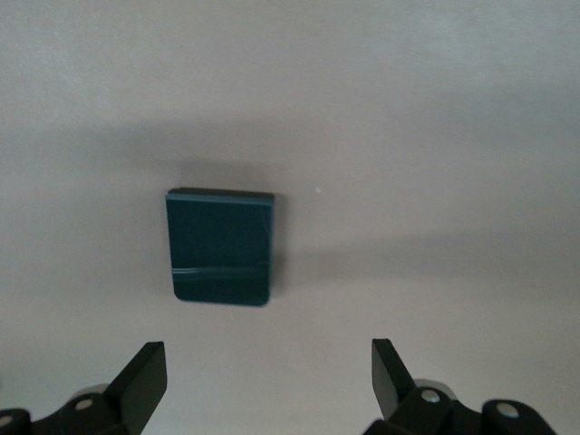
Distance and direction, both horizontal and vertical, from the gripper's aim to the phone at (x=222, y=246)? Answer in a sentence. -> The horizontal and vertical correction to target the phone at (x=222, y=246) is 3.6 cm to the left and 3.2 cm up.
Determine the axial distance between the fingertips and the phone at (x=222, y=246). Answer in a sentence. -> The forward offset of the phone at (x=222, y=246) from the gripper's fingertips along the tool axis is 7.9 cm.
